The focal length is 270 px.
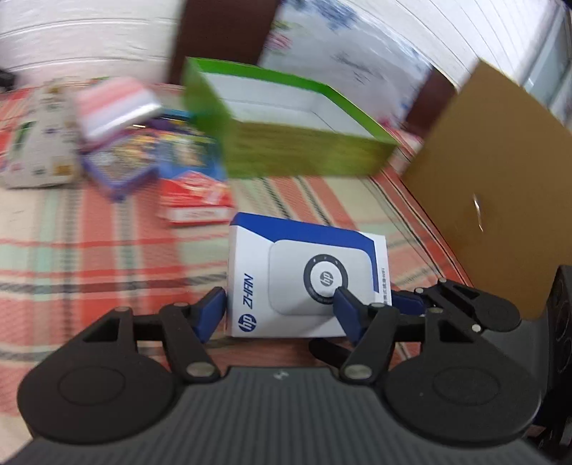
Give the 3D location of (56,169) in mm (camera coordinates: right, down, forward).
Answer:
(-185, -51, 159)

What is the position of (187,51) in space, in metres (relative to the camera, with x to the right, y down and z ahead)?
(-0.158, -0.309, 0.367)

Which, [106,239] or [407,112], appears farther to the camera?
[407,112]

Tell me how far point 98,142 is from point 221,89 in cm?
23.4

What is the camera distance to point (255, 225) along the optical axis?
0.454 feet

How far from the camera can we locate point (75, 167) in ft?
0.561

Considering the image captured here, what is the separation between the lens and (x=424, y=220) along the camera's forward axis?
37.6 cm

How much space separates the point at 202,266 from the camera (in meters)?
0.189

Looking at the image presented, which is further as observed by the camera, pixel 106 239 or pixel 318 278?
pixel 106 239

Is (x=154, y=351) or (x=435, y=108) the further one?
(x=435, y=108)

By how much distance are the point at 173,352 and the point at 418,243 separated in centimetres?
33.6

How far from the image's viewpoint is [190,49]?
0.366 meters

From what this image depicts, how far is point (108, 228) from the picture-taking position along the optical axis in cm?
17.8

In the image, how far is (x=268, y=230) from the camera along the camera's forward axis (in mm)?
140

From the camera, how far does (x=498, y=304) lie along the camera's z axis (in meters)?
0.151

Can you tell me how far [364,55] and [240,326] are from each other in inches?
23.84

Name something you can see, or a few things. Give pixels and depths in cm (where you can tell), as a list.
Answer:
- brown cardboard sheet [499,200]: 27.7 cm
- open green box [297,122]
- tablecloth [89,258]: 15.6 cm

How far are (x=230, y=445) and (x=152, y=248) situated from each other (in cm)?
17.2
